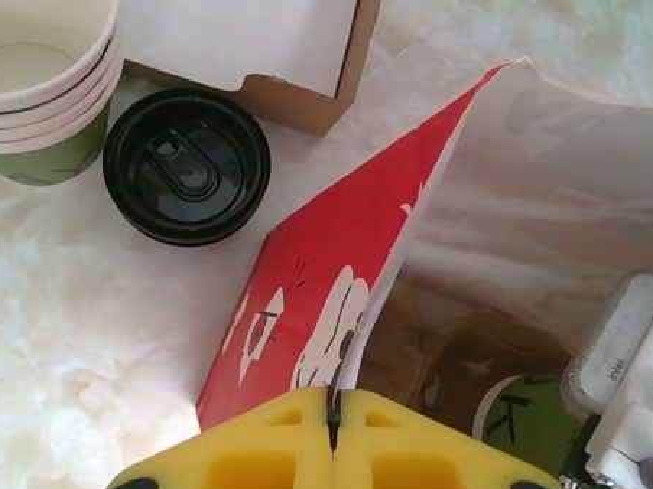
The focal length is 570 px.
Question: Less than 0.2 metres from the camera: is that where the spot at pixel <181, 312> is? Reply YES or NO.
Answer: NO.

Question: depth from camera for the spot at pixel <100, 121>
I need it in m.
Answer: About 0.274 metres from the camera.

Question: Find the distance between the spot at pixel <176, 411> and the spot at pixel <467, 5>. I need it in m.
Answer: It comes to 0.357 metres.

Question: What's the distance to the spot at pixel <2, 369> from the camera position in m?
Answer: That's 0.299 metres.

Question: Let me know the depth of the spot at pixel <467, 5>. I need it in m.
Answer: 0.431 metres.

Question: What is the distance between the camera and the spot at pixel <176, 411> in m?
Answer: 0.321 metres from the camera.

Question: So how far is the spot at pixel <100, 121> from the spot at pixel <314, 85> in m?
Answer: Straight line: 0.146 metres.

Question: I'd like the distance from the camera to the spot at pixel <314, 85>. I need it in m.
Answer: 0.369 metres.

